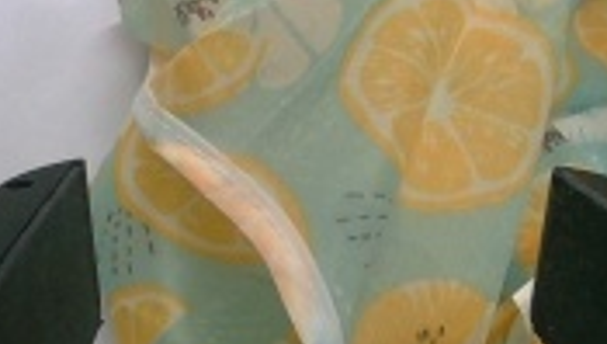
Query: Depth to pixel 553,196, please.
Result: approx. 0.107m
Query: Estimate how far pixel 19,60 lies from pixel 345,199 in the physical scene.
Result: approx. 0.109m
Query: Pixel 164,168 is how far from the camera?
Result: approx. 0.171m
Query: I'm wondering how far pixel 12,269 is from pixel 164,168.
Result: approx. 0.095m
